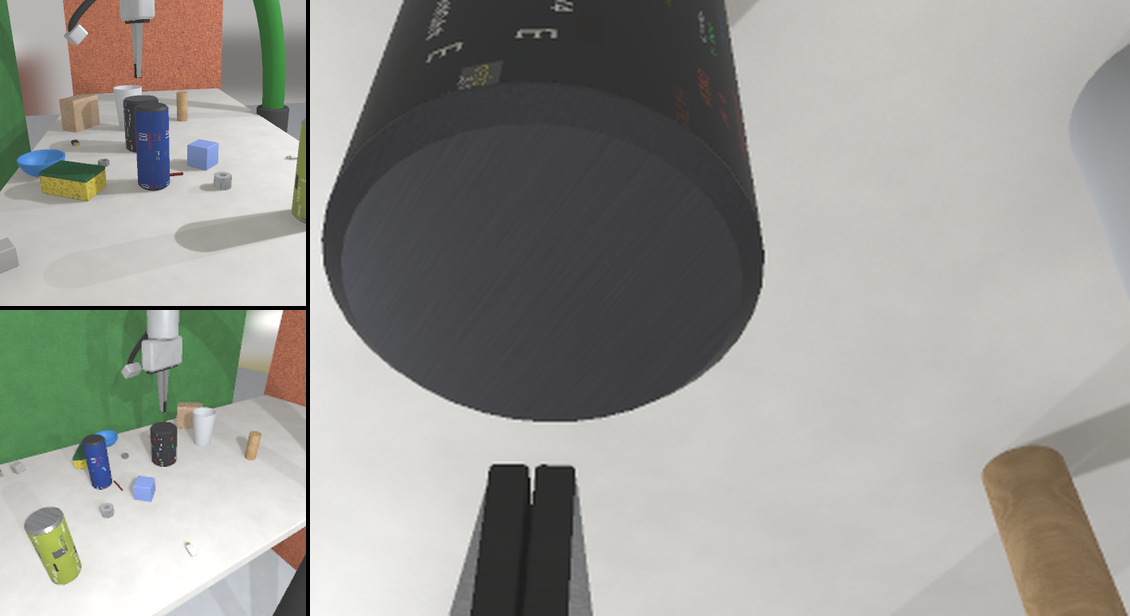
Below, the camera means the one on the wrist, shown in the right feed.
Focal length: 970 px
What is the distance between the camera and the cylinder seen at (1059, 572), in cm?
around 34 cm
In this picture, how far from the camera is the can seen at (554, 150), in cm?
around 14 cm
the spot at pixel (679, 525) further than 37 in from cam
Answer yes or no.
no
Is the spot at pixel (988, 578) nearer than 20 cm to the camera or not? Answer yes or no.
no
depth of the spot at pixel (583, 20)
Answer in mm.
around 153 mm
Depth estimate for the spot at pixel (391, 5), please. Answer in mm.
around 236 mm
